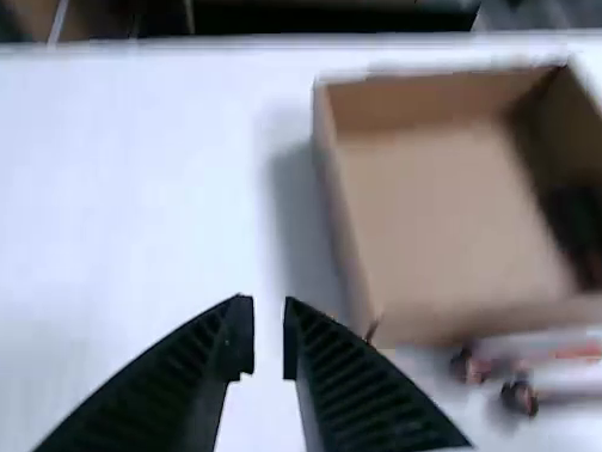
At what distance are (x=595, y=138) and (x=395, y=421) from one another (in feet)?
0.838

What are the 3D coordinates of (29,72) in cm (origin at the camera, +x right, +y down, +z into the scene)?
(-17.1, -9.7, 33.3)

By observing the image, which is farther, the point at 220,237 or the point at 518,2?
the point at 518,2

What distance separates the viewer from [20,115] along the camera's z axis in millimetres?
317

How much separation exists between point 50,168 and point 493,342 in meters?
0.253

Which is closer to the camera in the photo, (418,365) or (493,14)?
(418,365)

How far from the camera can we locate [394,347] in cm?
26.4

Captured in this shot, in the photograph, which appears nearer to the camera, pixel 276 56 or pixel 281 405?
pixel 281 405

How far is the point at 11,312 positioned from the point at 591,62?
0.384 meters

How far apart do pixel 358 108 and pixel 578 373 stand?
0.562 feet

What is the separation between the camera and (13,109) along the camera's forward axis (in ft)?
1.044

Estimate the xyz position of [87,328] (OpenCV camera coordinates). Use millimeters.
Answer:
(-103, 50, 259)

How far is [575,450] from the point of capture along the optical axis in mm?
249

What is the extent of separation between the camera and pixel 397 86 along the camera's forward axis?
293mm

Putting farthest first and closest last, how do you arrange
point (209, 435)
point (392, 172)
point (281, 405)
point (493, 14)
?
point (493, 14)
point (392, 172)
point (281, 405)
point (209, 435)

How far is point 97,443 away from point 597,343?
25.2cm

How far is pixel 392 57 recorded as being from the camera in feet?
1.184

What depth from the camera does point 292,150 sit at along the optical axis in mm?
319

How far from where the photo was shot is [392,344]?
0.262 meters

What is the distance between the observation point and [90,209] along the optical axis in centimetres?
29.0

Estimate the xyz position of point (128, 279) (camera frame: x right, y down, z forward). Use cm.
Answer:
(-8.8, 2.7, 27.2)

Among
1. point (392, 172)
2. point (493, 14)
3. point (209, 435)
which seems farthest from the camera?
point (493, 14)

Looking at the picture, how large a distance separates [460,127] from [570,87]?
59 mm
